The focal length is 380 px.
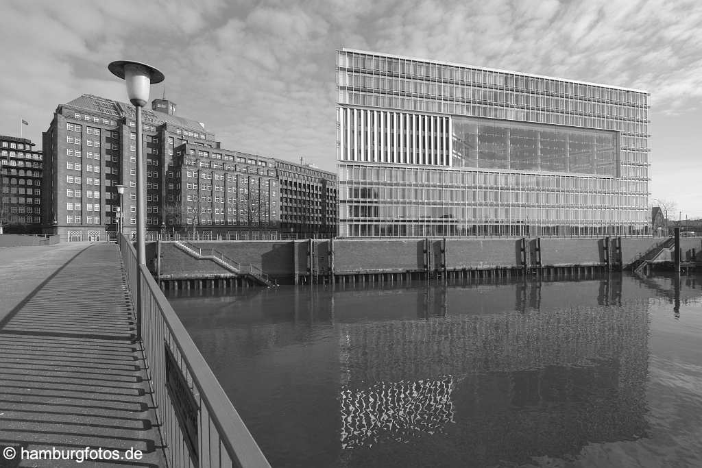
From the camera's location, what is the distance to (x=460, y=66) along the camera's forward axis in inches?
2677

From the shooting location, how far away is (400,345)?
21.3m

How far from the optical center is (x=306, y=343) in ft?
71.1

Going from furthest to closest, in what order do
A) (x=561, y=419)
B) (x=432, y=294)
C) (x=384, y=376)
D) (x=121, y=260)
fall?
1. (x=432, y=294)
2. (x=121, y=260)
3. (x=384, y=376)
4. (x=561, y=419)

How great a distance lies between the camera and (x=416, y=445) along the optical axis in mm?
11438

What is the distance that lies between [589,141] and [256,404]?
83008 millimetres

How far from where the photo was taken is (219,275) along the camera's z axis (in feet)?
140

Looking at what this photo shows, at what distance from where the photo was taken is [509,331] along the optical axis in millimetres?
24438

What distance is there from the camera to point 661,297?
37875mm

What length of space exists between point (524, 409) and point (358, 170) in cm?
5284

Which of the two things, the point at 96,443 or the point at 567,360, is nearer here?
the point at 96,443

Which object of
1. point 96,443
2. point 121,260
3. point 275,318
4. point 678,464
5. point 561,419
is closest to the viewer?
point 96,443

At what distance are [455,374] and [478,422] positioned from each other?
164 inches

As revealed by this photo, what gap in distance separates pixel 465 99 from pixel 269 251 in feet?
150

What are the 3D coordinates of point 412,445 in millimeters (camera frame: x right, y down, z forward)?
(1825, 6300, 11438)

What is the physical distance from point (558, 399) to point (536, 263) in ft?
152

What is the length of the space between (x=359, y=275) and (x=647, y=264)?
46533 mm

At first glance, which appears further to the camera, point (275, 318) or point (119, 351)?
point (275, 318)

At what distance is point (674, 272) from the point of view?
197 feet

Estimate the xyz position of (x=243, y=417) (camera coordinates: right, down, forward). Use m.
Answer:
(-3.56, 6.05, 12.67)

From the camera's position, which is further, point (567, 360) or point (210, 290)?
point (210, 290)

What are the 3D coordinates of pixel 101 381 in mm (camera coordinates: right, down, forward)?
(-3523, 2078, 5422)

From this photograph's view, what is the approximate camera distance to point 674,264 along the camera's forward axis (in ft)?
193
